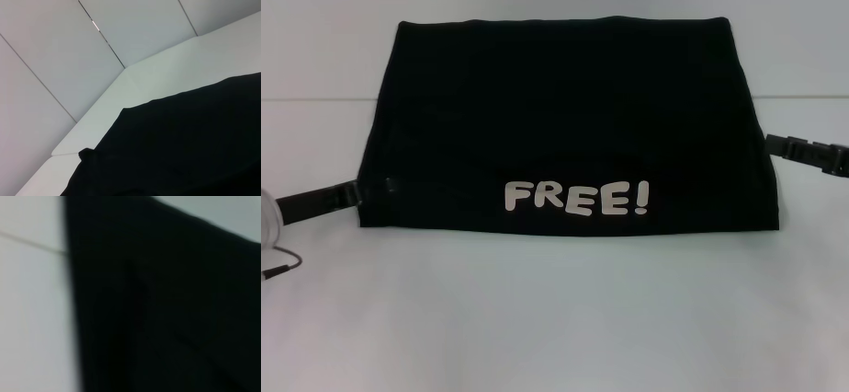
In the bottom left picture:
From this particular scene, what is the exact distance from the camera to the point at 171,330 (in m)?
0.319

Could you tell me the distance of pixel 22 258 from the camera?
0.966 ft

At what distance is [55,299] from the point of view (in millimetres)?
281

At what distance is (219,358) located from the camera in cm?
32.6

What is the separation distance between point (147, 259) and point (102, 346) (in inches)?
5.58

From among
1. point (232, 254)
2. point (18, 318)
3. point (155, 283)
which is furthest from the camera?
point (232, 254)

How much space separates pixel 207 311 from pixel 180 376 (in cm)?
10.5

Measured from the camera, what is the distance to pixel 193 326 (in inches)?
13.37

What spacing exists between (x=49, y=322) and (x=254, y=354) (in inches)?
7.67

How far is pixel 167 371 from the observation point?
27.8 centimetres

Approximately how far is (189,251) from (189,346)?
161 millimetres

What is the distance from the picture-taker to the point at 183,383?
0.279 meters

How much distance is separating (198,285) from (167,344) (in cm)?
11.7

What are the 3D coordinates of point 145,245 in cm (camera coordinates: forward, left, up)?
(40.5, -1.6, 5.1)

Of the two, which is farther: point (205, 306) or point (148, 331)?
point (205, 306)

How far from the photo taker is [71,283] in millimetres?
302

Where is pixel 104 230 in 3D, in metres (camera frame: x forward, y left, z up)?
(0.382, 0.025, 0.061)

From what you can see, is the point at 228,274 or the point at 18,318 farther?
the point at 228,274

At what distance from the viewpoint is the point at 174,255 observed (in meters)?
0.421

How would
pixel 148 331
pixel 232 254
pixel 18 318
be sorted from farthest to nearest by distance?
pixel 232 254
pixel 148 331
pixel 18 318

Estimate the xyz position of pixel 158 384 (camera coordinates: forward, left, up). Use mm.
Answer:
(265, -19, -60)

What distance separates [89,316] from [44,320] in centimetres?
3.5

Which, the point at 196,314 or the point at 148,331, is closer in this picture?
the point at 148,331
